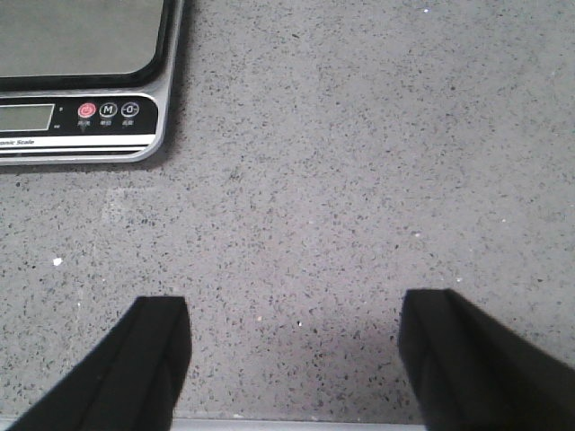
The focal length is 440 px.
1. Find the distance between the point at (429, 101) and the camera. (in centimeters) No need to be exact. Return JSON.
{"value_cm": 32}
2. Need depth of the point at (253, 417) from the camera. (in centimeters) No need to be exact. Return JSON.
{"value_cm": 23}
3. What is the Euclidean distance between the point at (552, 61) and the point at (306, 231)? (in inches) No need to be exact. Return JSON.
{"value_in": 9}
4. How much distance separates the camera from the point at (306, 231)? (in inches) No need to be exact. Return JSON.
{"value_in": 11}
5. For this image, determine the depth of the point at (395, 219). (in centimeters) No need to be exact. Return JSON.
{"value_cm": 28}
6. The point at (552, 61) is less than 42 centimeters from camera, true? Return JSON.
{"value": true}
